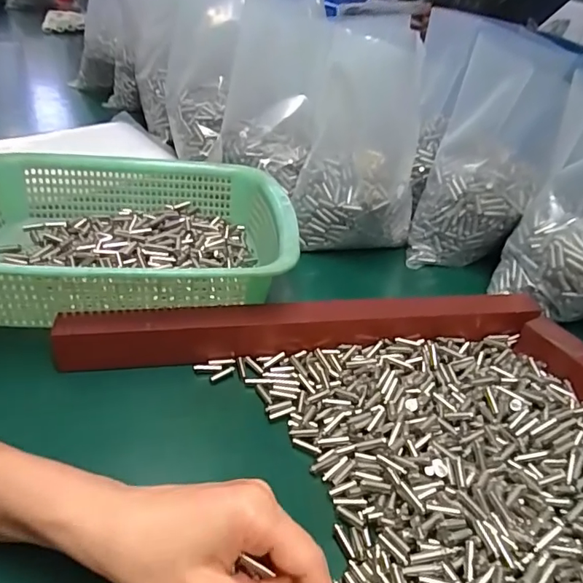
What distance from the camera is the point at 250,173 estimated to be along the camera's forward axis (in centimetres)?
53.9

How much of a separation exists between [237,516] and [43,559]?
5.06 inches

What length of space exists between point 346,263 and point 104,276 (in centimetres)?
28.8

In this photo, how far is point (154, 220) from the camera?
49.5 centimetres

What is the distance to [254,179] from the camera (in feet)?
1.756

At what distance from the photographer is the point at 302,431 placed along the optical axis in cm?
34.6

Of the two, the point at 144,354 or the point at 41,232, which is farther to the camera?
the point at 41,232

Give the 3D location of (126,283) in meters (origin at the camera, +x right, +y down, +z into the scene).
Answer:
(-0.122, -0.006, 0.367)

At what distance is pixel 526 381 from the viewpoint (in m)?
0.387

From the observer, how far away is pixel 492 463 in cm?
33.0

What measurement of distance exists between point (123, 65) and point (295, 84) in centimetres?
40.1

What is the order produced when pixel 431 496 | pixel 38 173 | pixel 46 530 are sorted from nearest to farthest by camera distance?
pixel 46 530, pixel 431 496, pixel 38 173

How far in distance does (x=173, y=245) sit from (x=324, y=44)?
267 millimetres

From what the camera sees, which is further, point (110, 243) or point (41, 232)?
point (41, 232)

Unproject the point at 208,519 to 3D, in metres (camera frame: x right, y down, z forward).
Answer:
(-0.037, 0.102, 0.223)

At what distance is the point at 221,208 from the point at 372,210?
0.166 metres

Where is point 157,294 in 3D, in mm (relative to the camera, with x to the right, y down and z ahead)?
(-103, 2, 380)

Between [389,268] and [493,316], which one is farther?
[389,268]

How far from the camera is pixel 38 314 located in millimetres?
377

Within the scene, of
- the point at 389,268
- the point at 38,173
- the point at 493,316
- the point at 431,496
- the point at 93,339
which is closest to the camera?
the point at 431,496

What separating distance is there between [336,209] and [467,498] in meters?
0.304

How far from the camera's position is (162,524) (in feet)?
0.733

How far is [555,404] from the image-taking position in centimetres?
37.0
